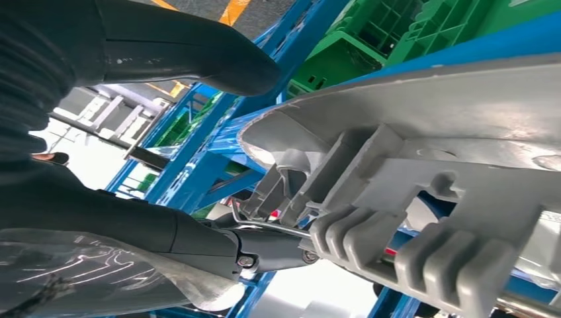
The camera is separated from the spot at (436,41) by 29 centimeters.
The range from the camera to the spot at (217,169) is 33 centimeters.
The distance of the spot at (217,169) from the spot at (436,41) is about 27 centimeters.
